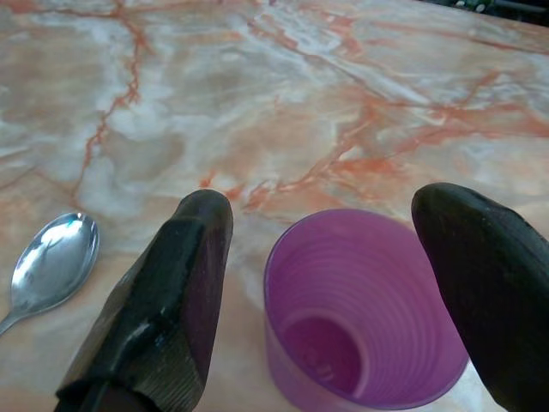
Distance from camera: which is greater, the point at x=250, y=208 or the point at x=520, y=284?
the point at x=250, y=208
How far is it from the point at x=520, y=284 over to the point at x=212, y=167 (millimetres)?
237 millimeters
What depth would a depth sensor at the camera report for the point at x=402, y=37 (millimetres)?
515 millimeters
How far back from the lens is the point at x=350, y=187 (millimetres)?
277 millimeters
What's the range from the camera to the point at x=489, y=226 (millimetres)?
71 millimeters
